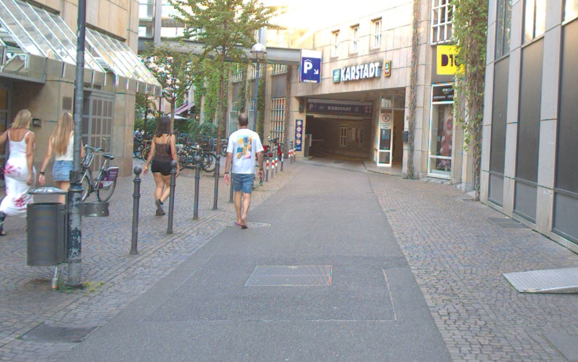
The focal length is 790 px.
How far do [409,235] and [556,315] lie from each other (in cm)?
527

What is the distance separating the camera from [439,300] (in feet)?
24.1

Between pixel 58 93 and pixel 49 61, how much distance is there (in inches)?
146

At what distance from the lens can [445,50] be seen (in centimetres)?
2246

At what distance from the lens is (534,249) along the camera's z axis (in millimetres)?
10639

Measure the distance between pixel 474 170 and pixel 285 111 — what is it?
78.9 feet

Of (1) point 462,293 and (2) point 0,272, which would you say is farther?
(2) point 0,272

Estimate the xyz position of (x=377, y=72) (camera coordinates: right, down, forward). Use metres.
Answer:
(3.58, -4.17, 31.69)

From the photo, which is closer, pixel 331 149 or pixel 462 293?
pixel 462 293

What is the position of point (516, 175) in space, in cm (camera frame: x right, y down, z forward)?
(430, -9, 1477)

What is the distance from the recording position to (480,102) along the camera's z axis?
19232mm

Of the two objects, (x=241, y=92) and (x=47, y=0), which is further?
(x=241, y=92)

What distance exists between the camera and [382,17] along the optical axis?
31971mm

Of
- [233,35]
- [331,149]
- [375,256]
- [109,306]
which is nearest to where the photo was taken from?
[109,306]

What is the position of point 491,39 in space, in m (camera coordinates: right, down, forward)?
(4.73, -3.15, 18.13)

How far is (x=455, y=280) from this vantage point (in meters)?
8.42

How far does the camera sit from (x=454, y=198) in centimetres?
1938

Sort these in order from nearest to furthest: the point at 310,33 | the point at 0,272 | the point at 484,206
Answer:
the point at 0,272 → the point at 484,206 → the point at 310,33

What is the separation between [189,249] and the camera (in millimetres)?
11004

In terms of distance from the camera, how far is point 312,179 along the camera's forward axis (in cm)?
2686

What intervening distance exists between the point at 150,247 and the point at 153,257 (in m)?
0.77

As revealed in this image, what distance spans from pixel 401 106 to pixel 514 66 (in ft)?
64.6

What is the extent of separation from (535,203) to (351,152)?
34.9 m
